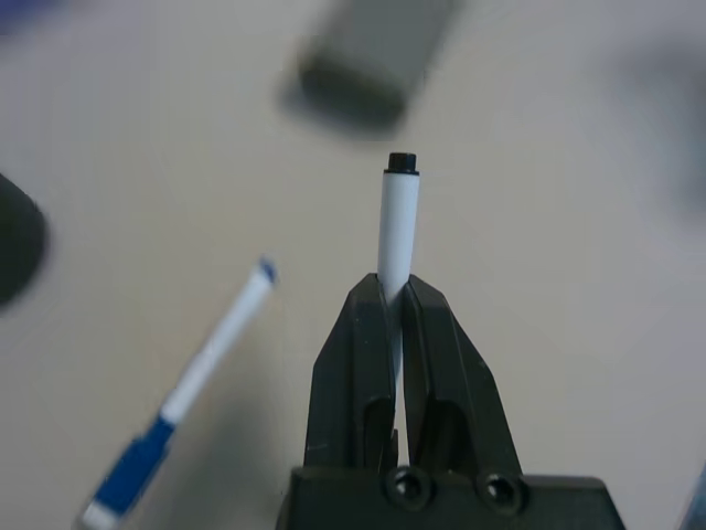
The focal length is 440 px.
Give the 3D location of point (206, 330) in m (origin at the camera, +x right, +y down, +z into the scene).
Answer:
(-0.062, 0.027, 0.184)

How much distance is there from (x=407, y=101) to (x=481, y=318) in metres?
0.11

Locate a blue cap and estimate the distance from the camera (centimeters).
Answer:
[134, 468], 15.8 centimeters

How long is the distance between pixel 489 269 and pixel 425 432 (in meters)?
0.14

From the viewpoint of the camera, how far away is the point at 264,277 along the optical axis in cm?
19.2

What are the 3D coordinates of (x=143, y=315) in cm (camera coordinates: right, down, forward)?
(-8.8, 2.0, 18.3)

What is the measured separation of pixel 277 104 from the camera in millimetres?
220

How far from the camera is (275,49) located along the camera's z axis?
22.9cm

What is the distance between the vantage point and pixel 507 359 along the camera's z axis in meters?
0.19

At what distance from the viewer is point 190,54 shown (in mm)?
224

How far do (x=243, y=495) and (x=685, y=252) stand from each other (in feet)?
0.78

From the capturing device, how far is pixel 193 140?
0.689ft

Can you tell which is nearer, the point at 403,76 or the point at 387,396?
the point at 387,396

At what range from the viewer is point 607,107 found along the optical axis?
0.24 metres

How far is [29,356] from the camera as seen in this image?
17.4cm

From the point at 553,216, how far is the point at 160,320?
191mm

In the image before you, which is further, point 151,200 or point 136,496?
point 151,200

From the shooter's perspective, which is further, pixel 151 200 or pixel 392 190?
pixel 151 200
